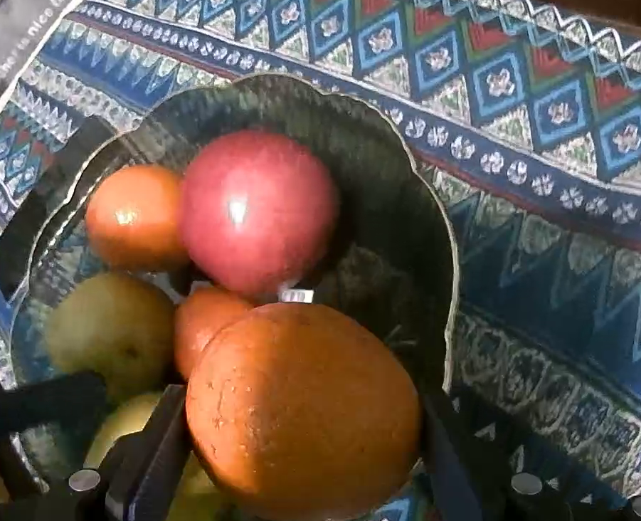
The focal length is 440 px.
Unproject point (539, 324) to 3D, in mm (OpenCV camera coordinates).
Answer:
(86, 24, 156)

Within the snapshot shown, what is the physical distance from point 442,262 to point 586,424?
0.267 ft

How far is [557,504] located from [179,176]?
208 millimetres

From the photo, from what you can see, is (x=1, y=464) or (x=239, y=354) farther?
(x=1, y=464)

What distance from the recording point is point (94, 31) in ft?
1.12

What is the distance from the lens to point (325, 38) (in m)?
0.25

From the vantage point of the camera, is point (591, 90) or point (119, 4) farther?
point (119, 4)

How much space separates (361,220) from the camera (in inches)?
7.61

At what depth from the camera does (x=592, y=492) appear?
12.2cm

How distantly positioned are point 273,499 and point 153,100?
0.984 ft

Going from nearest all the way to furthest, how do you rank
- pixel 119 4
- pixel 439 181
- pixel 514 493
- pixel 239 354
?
pixel 514 493 < pixel 239 354 < pixel 439 181 < pixel 119 4

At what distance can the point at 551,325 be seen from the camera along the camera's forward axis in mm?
152

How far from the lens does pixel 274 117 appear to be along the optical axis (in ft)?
0.68

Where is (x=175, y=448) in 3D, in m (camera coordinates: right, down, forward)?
(-0.034, 0.044, 0.093)

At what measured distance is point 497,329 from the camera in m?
0.17

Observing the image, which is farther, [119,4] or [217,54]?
[119,4]

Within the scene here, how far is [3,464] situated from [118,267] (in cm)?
50.2

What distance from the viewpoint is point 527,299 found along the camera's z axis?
0.16 meters

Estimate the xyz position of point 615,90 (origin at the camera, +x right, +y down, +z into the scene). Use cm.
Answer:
(14.6, -8.6, 17.0)

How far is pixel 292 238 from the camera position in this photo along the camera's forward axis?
0.554ft

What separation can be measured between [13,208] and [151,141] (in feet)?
0.69

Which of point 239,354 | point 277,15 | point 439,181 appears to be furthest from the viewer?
point 277,15

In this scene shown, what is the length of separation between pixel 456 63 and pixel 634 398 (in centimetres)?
18.0
